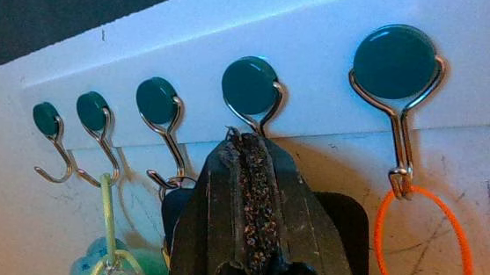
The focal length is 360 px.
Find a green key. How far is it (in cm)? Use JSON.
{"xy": [395, 63], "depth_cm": 8.4}
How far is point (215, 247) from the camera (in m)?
0.07
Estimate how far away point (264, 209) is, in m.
0.07
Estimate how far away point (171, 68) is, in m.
0.12
